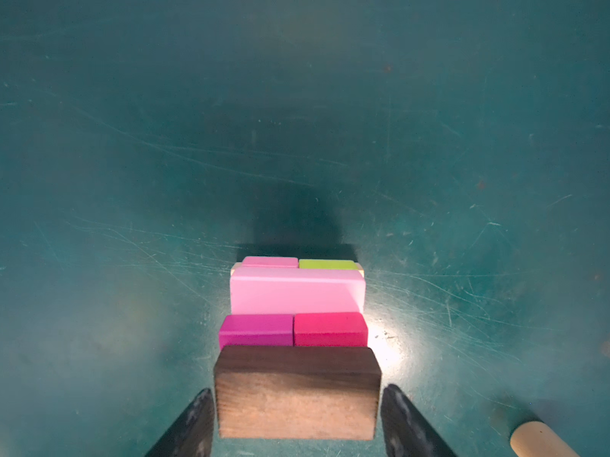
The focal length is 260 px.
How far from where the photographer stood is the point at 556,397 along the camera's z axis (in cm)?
17.9

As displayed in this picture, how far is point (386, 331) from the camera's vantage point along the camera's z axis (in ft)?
0.549

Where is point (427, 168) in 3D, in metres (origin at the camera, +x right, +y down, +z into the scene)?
(0.069, -0.031, 0.149)

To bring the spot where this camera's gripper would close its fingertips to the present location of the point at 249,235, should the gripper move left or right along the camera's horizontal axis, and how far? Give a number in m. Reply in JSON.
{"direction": "left", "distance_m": 0.031}

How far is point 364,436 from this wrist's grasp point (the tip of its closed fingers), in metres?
0.032

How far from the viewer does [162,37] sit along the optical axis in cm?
13.5

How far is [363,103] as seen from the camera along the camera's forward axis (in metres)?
0.143

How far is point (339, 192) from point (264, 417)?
110mm

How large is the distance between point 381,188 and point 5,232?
22.7cm

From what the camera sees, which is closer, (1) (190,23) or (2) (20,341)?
(1) (190,23)

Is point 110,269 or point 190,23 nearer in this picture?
point 190,23

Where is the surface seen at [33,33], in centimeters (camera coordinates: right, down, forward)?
(-13.7, -9.2, 13.4)

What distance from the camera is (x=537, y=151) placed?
0.149 metres

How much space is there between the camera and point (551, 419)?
0.598ft

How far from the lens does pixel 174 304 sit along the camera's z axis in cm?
16.1

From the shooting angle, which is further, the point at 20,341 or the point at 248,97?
the point at 20,341

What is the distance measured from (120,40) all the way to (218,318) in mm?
152

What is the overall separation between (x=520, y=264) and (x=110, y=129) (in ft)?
0.822

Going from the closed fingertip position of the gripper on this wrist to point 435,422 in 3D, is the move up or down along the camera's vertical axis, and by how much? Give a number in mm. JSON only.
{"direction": "down", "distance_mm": 76}

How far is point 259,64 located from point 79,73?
9.4 cm

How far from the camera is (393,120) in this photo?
14.4 cm

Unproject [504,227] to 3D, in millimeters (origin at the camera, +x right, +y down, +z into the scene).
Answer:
(118, 0, 156)

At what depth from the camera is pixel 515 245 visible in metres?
0.158

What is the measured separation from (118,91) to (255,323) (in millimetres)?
135

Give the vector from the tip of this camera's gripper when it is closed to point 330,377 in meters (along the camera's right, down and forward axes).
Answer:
(0.013, -0.006, 0.001)
